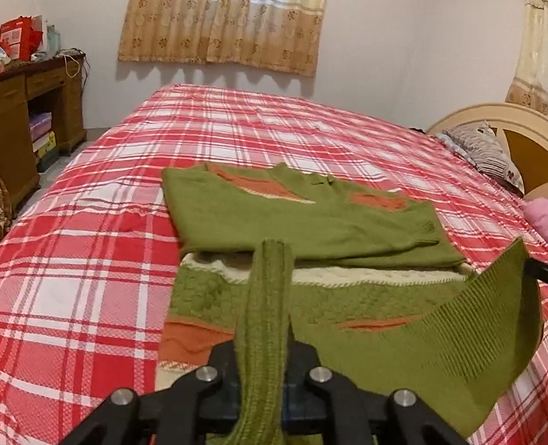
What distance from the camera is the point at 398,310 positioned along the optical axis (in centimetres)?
24.7

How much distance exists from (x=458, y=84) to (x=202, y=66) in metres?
2.029

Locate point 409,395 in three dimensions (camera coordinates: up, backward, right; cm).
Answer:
(-5.1, -6.3, 4.2)

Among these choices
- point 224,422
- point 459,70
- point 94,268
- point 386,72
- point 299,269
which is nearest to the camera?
point 224,422

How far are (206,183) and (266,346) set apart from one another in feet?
0.924

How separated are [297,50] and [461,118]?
4.401 ft

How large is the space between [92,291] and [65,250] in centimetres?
6.6

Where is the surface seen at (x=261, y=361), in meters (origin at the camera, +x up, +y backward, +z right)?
(-0.044, -0.078, -0.004)

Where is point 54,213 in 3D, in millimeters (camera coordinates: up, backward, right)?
(19, -250, -260)

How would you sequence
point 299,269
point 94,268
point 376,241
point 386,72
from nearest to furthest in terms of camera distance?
point 94,268
point 299,269
point 376,241
point 386,72

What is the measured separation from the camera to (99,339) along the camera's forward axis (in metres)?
0.155

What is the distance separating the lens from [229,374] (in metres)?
0.078

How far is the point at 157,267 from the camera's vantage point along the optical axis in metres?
0.224

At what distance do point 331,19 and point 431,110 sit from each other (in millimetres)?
1117

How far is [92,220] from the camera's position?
252mm

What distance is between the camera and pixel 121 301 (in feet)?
0.608

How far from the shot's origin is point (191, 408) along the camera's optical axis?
0.058 metres

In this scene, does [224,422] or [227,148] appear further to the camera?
[227,148]

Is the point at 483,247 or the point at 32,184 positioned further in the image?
the point at 32,184

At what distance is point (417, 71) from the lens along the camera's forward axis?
6.735ft

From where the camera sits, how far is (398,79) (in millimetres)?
2102

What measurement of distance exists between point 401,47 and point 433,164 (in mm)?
1807

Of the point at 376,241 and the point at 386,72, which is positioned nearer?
the point at 376,241
